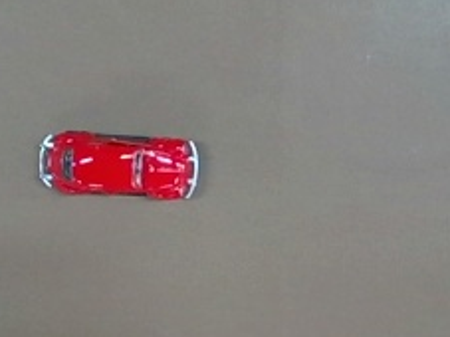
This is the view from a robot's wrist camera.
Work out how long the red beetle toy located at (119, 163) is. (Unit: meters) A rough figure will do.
0.12 meters.
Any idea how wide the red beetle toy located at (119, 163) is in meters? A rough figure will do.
0.04 meters.
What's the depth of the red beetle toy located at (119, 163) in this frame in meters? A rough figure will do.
0.56 meters.
